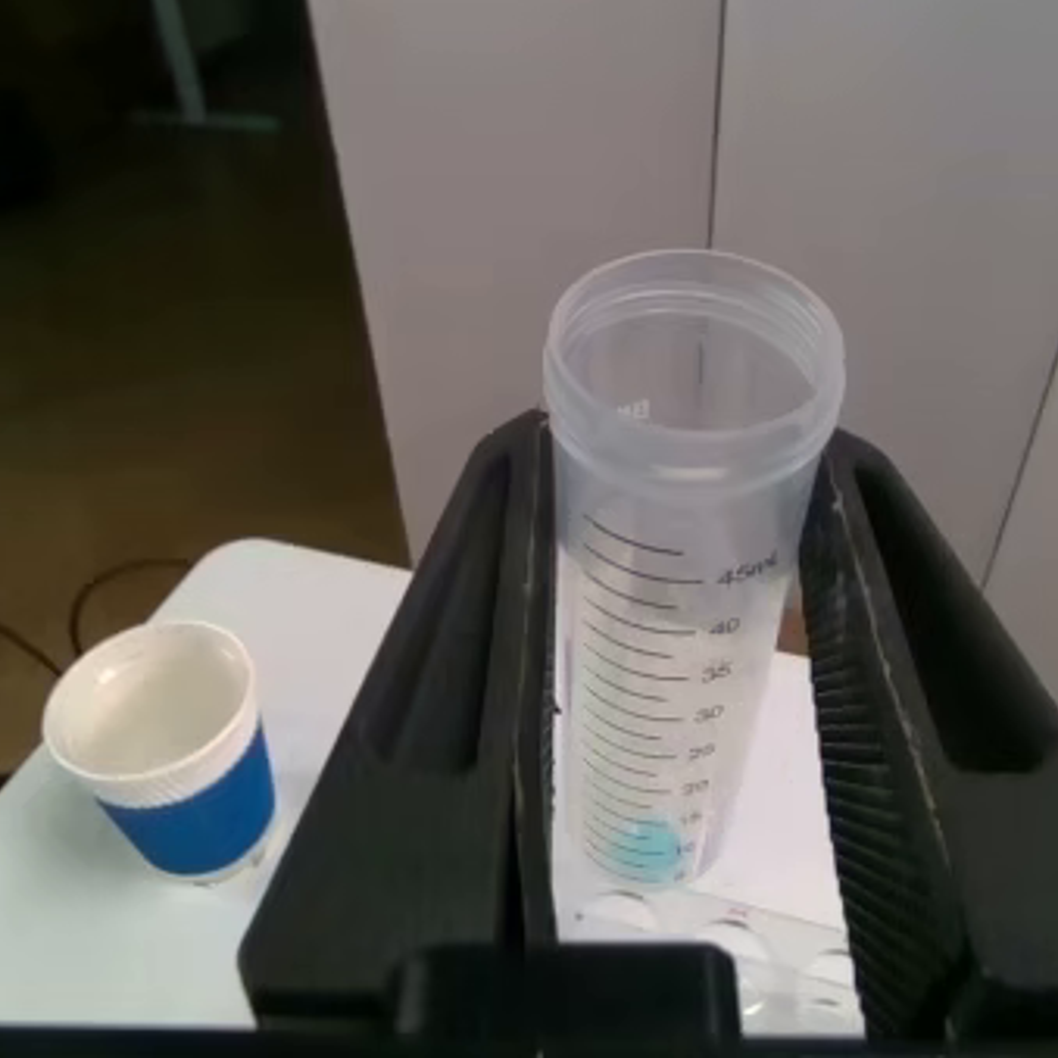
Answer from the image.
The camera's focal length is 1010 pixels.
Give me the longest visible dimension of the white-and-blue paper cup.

That's around 10.0 cm.

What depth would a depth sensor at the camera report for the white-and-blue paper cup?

The white-and-blue paper cup sits about 39.8 cm away.

